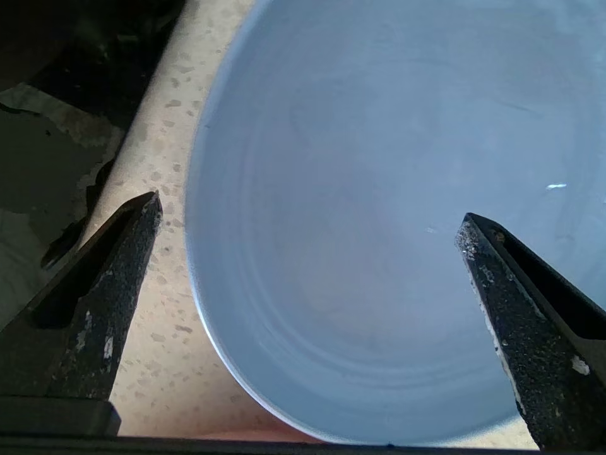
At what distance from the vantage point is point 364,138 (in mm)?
143

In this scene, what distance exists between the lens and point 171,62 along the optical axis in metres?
0.12

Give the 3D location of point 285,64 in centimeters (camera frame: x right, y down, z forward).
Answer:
(-0.6, -4.8, 12.2)

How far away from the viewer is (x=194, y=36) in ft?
0.40

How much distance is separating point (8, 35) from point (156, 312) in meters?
0.09

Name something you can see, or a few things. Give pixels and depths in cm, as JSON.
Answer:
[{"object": "blue-grey plate", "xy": [410, 208], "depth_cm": 16.0}]

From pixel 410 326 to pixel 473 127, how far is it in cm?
8.3

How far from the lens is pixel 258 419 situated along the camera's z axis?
0.17 meters

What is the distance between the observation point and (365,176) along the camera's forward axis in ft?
0.49

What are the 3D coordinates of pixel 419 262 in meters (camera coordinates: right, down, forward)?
(0.047, 0.014, 0.169)

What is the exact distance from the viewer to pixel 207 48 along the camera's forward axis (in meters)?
0.12

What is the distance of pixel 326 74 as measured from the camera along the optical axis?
0.13 metres

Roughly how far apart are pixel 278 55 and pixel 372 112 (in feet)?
0.13

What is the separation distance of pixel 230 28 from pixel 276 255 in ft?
0.24

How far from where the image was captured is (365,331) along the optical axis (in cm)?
16.9
